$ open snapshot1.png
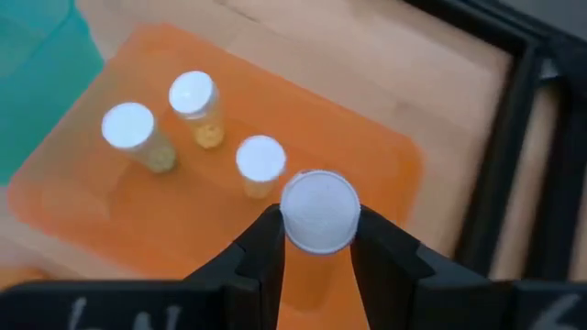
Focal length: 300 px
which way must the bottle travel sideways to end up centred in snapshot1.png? right
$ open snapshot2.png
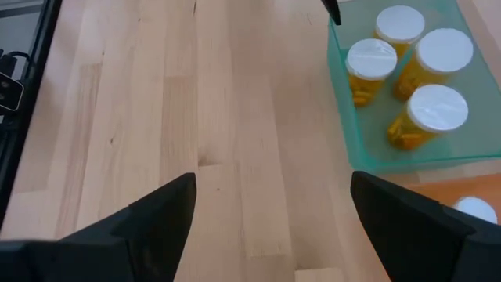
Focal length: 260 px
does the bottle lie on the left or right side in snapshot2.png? right
